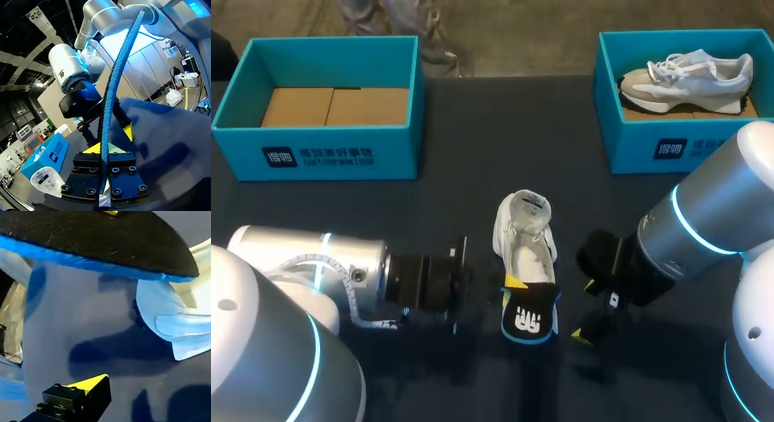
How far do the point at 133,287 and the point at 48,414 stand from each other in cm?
21.5

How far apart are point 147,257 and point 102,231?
24mm

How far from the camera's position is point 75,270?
0.336 meters

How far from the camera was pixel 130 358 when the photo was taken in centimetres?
21.2

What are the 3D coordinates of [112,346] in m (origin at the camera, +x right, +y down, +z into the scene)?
(0.008, 0.041, 0.230)

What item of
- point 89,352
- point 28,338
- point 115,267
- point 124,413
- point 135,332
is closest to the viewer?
point 115,267

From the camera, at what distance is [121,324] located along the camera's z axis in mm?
236

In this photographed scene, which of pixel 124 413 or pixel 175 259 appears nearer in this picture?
pixel 175 259

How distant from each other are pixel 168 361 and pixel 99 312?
0.128 m

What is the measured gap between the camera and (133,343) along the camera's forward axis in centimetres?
21.7

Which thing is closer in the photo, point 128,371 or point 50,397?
point 50,397

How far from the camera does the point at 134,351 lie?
0.212 meters

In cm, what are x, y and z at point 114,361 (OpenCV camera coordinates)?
(1.0, 5.9, 22.0)

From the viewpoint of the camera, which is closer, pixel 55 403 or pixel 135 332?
pixel 55 403

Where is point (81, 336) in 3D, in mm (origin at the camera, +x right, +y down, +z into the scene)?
(-38, 30, 262)

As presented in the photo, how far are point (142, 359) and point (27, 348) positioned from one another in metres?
0.243

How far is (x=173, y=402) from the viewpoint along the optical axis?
0.165 m

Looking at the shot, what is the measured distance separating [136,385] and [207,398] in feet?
0.284

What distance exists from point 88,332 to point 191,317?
6.80 inches

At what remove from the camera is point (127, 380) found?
0.202 metres

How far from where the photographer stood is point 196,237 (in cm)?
24.0

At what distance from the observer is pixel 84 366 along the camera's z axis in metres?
0.240

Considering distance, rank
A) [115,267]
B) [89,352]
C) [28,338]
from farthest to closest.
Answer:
[28,338] → [89,352] → [115,267]
